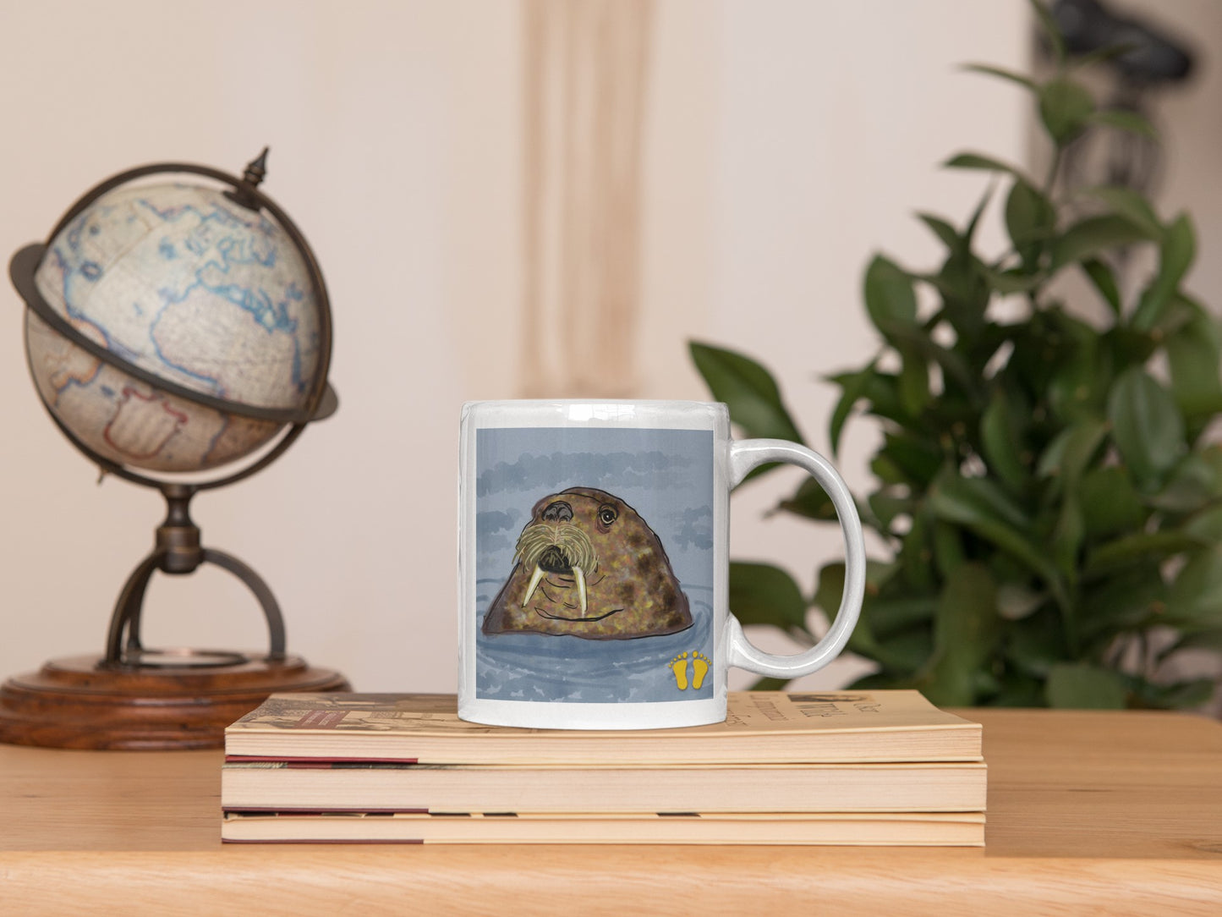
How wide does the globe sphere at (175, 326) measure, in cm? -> ~11.3 cm
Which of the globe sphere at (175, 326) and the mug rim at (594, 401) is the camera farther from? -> the globe sphere
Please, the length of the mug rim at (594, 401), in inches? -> ~3.1 in
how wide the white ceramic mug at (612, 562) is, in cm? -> ~12.2 cm
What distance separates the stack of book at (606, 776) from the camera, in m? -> ~0.542 m
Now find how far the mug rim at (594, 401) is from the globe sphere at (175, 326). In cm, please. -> ~24.0 cm
